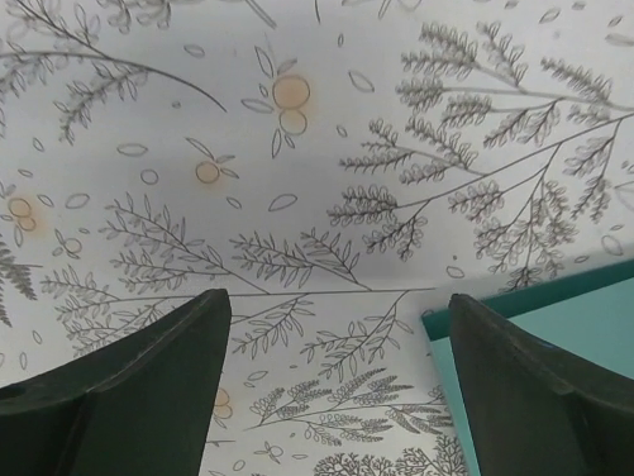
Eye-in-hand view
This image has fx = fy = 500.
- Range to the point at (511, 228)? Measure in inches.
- 6.9 inches.
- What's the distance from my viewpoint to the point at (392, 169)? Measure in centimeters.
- 17.5 centimeters.
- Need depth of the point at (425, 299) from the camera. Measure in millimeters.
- 189 millimeters.
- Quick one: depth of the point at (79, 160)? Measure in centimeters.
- 18.9 centimeters.
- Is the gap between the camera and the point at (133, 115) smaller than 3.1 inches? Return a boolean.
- False
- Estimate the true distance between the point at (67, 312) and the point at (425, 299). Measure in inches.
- 5.8 inches.
